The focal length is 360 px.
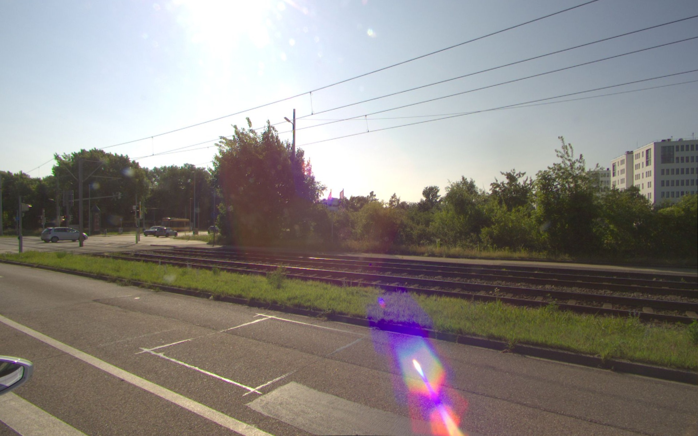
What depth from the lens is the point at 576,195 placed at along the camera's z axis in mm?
17713

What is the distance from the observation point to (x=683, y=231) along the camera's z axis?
15716 millimetres

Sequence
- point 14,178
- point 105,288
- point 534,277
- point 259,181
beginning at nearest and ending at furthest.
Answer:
point 105,288 < point 534,277 < point 259,181 < point 14,178

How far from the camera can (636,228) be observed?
1699 cm

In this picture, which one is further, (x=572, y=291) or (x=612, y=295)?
(x=572, y=291)

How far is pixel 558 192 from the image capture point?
18.5 metres

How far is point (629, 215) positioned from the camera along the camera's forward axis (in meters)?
17.0

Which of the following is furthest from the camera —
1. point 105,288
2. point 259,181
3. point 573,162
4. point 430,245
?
point 259,181

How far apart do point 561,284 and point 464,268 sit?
4.33 metres

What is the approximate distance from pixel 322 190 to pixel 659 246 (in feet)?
71.5

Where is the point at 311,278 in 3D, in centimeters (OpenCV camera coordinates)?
(-121, 165, 1125)

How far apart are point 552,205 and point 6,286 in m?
21.7

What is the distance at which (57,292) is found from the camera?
27.2 feet

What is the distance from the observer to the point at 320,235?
28.7 meters

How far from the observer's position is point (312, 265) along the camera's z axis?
15716 millimetres

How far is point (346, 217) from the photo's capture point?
95.3ft

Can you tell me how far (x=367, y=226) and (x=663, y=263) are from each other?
638 inches

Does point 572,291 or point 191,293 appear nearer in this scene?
point 191,293

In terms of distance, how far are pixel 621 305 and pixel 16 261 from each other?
71.2ft

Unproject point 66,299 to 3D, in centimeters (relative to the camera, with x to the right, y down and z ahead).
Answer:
(-600, 153, 758)

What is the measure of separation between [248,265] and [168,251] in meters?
11.1

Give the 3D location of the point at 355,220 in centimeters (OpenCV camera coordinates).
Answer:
(47, -33, 2915)

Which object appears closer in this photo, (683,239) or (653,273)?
(653,273)
